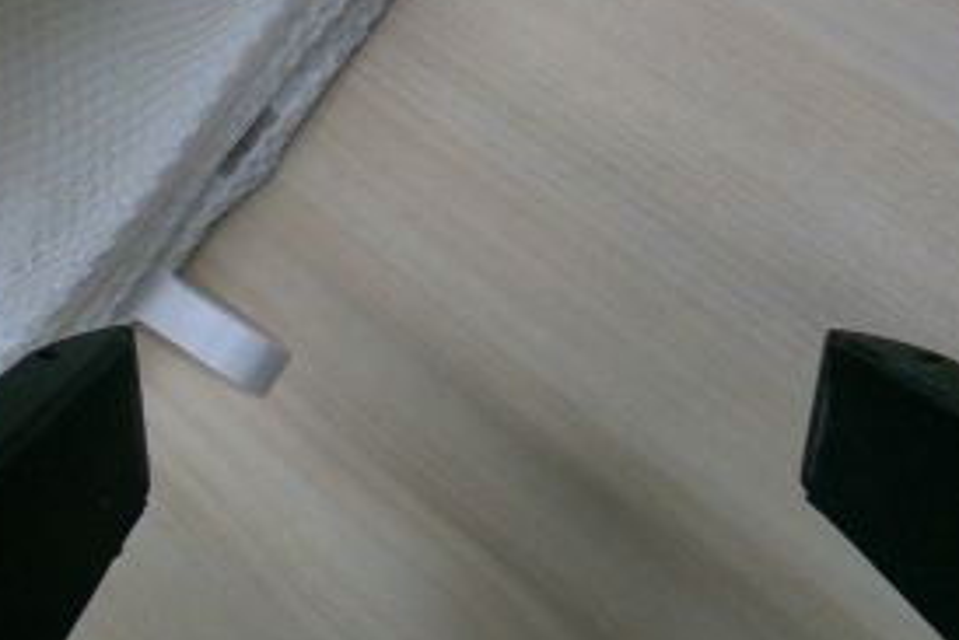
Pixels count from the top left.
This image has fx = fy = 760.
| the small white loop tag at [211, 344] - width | 12 mm |
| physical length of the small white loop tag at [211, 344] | 34 mm |
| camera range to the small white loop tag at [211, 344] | 149 mm |
